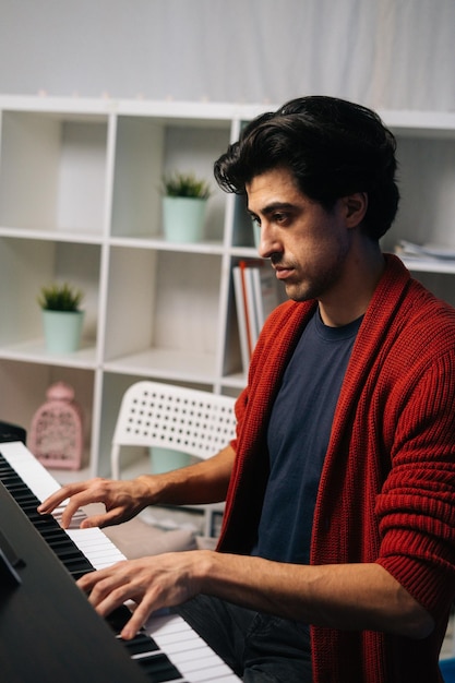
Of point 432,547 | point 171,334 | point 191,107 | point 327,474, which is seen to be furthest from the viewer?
point 171,334

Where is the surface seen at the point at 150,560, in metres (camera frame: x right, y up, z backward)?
(-0.10, -0.27, -1.05)

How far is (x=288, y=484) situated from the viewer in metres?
1.51

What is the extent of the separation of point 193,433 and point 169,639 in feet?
4.29

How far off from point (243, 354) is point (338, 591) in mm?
1468

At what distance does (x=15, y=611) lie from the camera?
976mm

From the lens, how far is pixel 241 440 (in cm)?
161

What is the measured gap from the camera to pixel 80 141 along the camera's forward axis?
116 inches

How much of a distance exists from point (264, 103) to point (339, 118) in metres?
1.35

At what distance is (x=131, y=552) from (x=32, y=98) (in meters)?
1.44

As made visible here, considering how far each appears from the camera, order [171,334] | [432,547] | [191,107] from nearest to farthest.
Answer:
[432,547] → [191,107] → [171,334]

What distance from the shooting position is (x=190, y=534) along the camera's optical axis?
2168 millimetres

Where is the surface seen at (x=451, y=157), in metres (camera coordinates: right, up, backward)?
(0.69, 0.56, -2.62)

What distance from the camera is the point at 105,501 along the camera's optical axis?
1435 millimetres

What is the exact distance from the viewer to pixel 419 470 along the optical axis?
3.86 feet

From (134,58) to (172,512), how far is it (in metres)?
1.51

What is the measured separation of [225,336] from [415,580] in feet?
4.81

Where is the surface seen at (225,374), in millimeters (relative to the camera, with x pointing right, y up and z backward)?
(-7, -101, -2592)

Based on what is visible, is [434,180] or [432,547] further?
[434,180]

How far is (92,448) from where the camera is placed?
106 inches

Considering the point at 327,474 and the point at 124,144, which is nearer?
the point at 327,474

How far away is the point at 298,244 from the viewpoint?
4.61 feet

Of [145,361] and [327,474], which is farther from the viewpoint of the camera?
[145,361]
